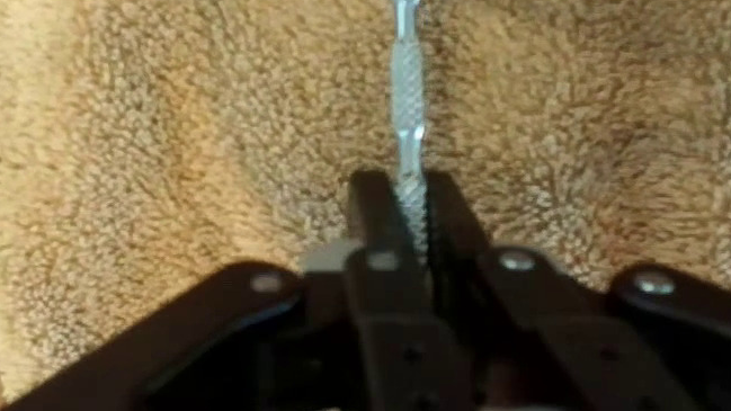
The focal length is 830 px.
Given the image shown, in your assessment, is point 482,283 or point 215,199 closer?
point 482,283

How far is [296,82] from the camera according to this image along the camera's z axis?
188mm

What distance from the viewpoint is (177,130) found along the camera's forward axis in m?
0.187

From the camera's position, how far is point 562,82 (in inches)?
7.57

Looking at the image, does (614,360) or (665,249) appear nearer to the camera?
(614,360)

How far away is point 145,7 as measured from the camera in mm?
180

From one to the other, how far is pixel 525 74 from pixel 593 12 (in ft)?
0.066

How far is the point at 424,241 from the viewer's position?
0.506 ft

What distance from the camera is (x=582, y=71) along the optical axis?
19.2 centimetres

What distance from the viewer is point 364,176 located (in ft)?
0.544

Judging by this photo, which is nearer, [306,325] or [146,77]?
[306,325]

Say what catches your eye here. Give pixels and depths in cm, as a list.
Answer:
- spatula [407,69]: 18.0 cm
- orange towel [196,23]: 18.3 cm

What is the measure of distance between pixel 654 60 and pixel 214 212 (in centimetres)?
10.5

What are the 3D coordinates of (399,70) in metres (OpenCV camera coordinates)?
(0.007, -0.030, 0.181)

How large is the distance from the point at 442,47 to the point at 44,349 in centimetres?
11.5

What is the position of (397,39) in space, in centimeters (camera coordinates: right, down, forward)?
(0.7, -3.6, 18.2)

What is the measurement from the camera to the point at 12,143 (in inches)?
7.22

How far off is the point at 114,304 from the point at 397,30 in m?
0.091
